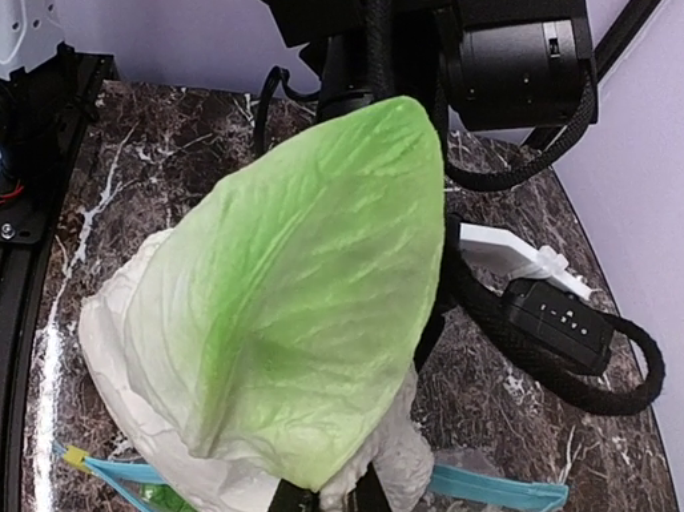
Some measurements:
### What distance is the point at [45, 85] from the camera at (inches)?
11.7 inches

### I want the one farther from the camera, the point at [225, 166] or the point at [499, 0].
the point at [225, 166]

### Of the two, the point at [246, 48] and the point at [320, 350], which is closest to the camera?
the point at [320, 350]

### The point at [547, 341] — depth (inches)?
6.5 inches

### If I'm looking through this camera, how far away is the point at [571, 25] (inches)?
5.6 inches

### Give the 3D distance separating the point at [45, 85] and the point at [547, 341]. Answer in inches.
15.2 inches

